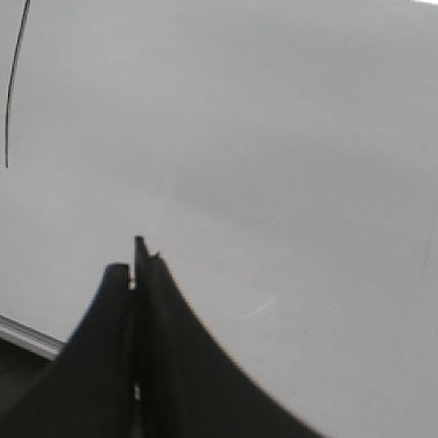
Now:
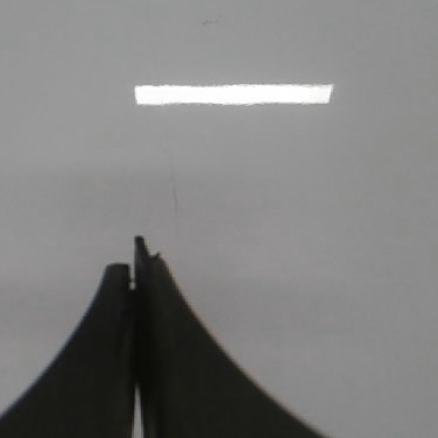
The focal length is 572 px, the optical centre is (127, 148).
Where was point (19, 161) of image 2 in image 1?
[278, 177]
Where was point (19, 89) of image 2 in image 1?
[294, 109]
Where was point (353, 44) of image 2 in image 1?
out of view
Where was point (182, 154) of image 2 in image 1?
out of view
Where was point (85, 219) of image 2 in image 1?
[330, 250]
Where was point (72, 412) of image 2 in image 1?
on the gripper
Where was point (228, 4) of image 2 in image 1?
out of view
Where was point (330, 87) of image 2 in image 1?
out of view
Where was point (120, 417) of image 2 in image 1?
on the gripper
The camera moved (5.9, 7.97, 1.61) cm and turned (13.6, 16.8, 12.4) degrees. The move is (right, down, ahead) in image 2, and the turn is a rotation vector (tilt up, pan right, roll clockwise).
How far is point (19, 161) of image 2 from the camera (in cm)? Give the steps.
In image 1: (278, 177)
Lens distortion: small
With the camera's turn undone = (278, 177) rotated by (-13.6, -16.8, -12.4) degrees = (127, 298)
Parallax in y = 298 − 161 = 137 px
Pixels from centre = 298 − 148 = 150 px
Depth = (focal length × move down − pixels from centre × move ahead) / parallax = (572 × 7.97 − 150 × 1.61) / 137 = (4558.84 − 241.5) / 137 = 4317.34 / 137 = 31.5 cm
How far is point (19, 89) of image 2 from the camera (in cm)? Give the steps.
In image 1: (294, 109)
Lens distortion: small
With the camera's turn undone = (294, 109) rotated by (-13.6, -16.8, -12.4) degrees = (126, 228)
Parallax in y = 228 − 89 = 139 px
Pixels from centre = 228 − 148 = 80 px
Depth = (focal length × move down − pixels from centre × move ahead) / parallax = (572 × 7.97 − 80 × 1.61) / 139 = (4558.84 − 128.8) / 139 = 4430.04 / 139 = 31.9 cm
